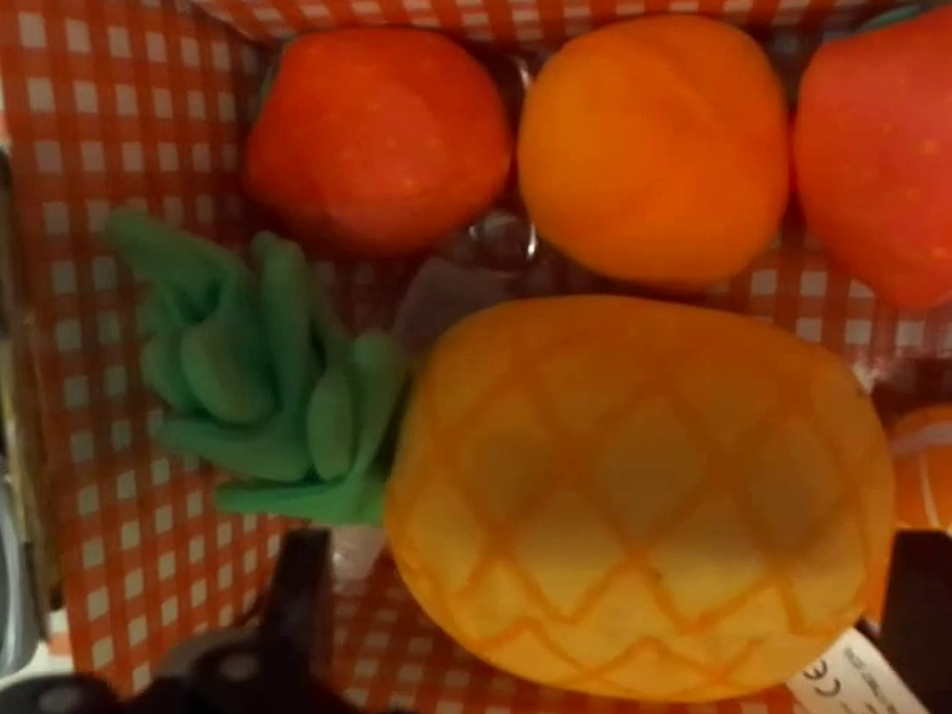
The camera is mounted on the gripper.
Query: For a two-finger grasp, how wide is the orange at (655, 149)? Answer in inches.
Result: I'd estimate 2.1 in.
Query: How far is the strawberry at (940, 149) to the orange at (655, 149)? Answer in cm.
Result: They're about 4.9 cm apart.
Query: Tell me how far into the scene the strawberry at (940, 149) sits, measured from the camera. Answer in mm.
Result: 183 mm or so.
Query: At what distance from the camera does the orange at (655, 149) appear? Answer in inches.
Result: 7.7 in.
